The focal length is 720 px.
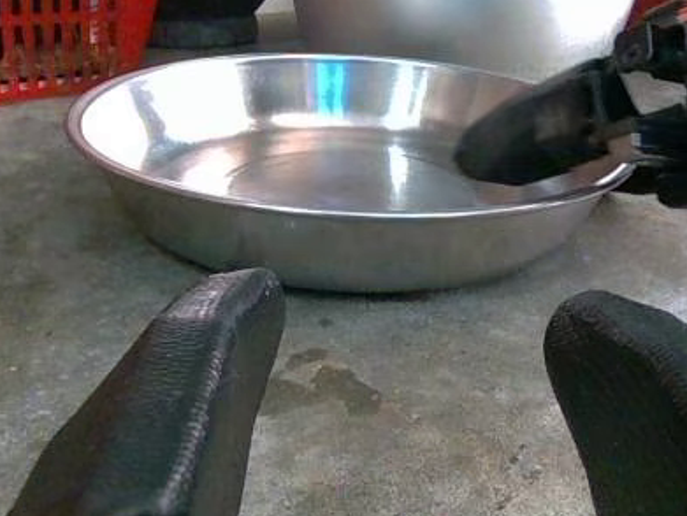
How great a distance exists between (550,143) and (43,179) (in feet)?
0.620

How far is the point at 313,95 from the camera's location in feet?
1.048

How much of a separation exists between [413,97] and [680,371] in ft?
0.860

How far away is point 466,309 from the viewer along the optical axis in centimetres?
19.8

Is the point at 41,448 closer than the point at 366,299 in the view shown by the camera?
Yes

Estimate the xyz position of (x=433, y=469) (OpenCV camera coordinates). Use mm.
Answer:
(18, 42, 143)

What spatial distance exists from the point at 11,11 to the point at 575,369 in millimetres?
342

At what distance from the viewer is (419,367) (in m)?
0.174

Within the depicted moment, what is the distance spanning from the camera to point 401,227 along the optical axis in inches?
6.95

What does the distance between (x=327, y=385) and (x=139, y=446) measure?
106mm

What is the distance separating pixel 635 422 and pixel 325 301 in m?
0.128

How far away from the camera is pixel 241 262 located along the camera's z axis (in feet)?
0.643

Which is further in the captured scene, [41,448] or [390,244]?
[390,244]

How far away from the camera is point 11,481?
0.450ft

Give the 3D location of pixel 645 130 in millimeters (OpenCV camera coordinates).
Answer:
(85, -36, 195)

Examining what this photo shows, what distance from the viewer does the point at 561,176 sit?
24.4cm

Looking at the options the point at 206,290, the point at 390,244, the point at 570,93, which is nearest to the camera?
the point at 206,290

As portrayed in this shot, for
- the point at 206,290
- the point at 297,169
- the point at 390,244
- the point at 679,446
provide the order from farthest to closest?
the point at 297,169 → the point at 390,244 → the point at 206,290 → the point at 679,446

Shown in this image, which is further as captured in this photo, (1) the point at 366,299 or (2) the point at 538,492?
(1) the point at 366,299

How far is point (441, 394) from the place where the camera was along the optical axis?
0.165 meters

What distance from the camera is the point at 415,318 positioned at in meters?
0.193

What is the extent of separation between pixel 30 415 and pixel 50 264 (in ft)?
0.235

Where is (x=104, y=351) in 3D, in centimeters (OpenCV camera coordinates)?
(-5.8, 2.3, 17.5)
